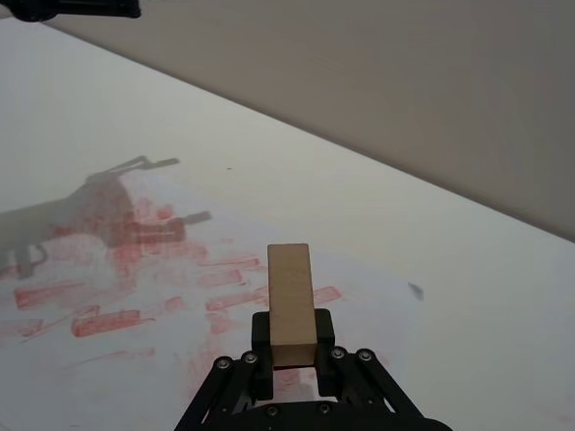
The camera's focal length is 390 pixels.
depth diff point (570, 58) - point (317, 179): -97 mm
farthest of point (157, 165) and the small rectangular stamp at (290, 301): Point (157, 165)
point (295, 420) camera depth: 105 mm
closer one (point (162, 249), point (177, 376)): Point (177, 376)
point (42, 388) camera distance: 224 mm
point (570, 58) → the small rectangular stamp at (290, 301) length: 284 mm
